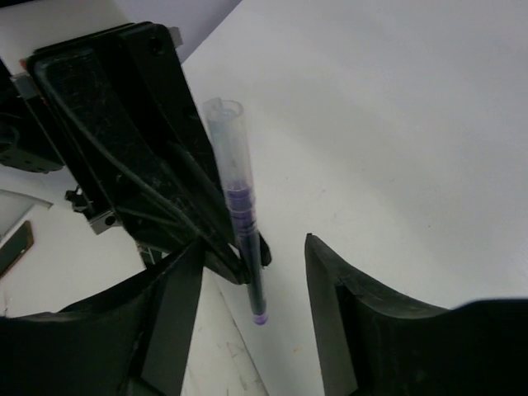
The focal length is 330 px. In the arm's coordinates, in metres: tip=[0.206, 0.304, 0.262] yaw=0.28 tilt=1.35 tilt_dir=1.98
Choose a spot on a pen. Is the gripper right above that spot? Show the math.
Pen: pixel (223, 125)
Going straight down, the gripper lands at: (254, 242)
Error right in the image ≈ 0.027 m, ignoring height (the point only appears left of the landing spot because of the viewpoint)
Error up in the image ≈ 0.014 m
Image right, in the arm's axes = (cos(yaw), sin(yaw)) = (cos(0.28), sin(0.28)) = (0.961, 0.276)
Image up, in the arm's axes = (-sin(yaw), cos(yaw)) = (-0.276, 0.961)
Move = error right * image right + error up * image up = 0.027 * (0.961, 0.276) + 0.014 * (-0.276, 0.961) = (0.022, 0.021) m
New position = tip + move = (0.206, 0.304) + (0.022, 0.021) = (0.228, 0.325) m
Length of the move = sqrt(0.022^2 + 0.021^2) = 0.030 m
Lined up (within 0.02 m)? 0.030 >= 0.02, so no
